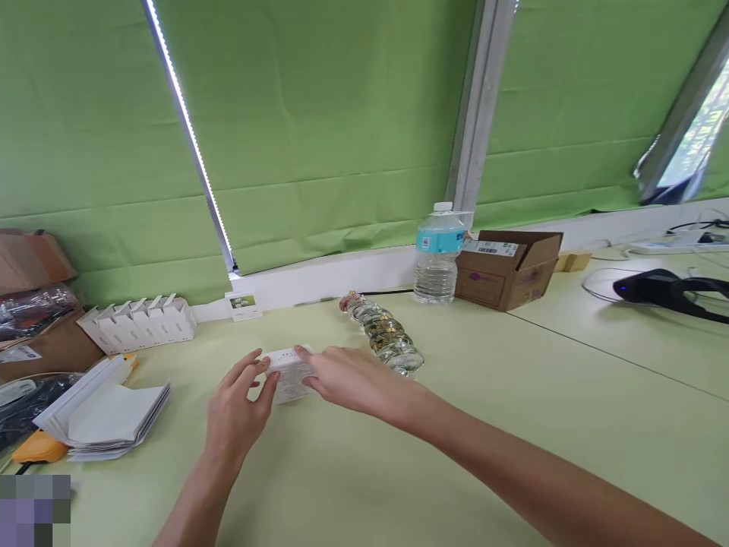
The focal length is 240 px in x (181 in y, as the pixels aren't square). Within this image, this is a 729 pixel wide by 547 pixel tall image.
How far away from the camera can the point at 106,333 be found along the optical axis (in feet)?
1.23

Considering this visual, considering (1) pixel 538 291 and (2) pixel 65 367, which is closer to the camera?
(2) pixel 65 367

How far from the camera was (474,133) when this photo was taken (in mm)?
712

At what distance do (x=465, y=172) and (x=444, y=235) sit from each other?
0.33m

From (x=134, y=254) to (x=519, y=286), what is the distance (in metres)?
0.88

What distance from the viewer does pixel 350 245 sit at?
0.76 metres

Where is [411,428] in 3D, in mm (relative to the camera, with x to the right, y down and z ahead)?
(33, 165, 222)

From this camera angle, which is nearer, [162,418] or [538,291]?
[162,418]

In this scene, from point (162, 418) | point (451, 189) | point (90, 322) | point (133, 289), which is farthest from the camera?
point (451, 189)

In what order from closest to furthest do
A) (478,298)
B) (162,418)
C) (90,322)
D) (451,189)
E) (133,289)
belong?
(162,418)
(90,322)
(133,289)
(478,298)
(451,189)

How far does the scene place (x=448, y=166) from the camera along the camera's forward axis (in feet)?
2.57

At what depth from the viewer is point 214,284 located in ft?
1.67

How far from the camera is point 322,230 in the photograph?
658 mm

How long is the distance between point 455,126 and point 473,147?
3.36 inches

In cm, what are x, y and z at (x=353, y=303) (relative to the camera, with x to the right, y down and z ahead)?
(-2.9, 9.4, 59.1)

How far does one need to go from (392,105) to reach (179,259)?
2.311 ft

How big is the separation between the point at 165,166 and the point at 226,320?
1.629ft

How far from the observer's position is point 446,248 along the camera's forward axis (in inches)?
23.39

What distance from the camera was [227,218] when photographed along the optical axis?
1.584 feet

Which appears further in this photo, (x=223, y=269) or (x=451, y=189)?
(x=451, y=189)

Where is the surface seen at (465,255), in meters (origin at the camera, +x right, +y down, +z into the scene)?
(0.219, -0.057, 0.677)

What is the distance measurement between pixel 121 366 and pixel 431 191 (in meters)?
0.96

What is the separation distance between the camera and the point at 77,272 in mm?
382
